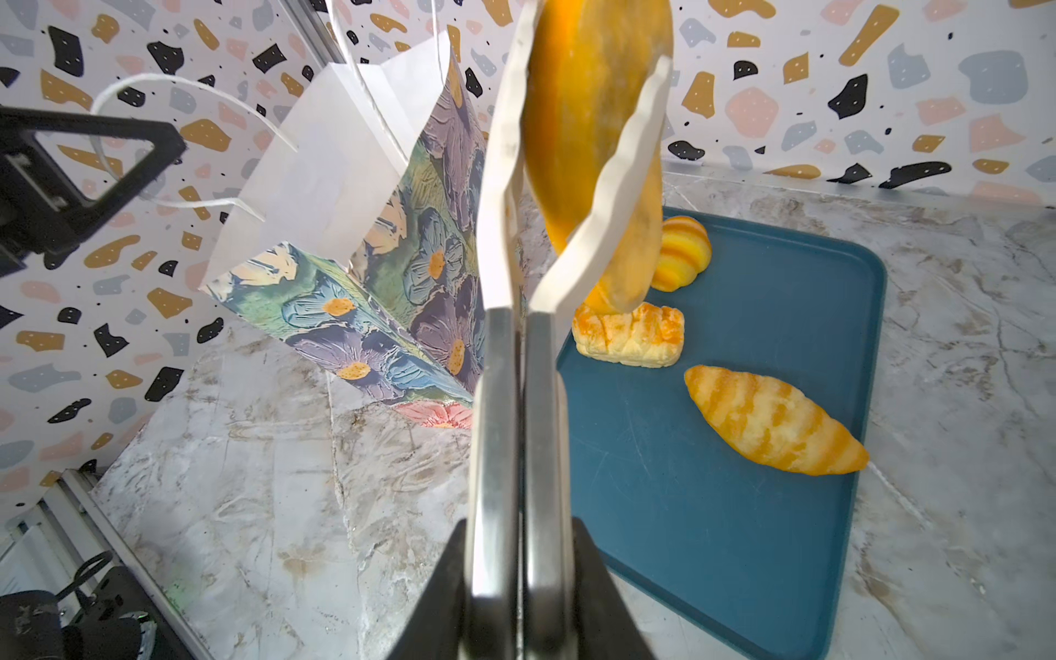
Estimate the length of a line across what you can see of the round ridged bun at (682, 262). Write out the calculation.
True size: about 7.4 cm
Endpoints: (677, 288), (691, 218)
Size in pixels = sqrt((691 - 677)^2 + (288 - 218)^2) = 71 px
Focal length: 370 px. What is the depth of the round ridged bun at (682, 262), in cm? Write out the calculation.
Depth = focal length * true size / size in pixels = 370 * 7.4 / 71 = 38.6 cm
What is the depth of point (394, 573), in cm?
36.4
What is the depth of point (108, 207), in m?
0.212
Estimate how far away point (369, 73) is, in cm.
28.8
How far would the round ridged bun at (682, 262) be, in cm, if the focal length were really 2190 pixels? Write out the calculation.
Depth = focal length * true size / size in pixels = 2190 * 7.4 / 71 = 228.3 cm
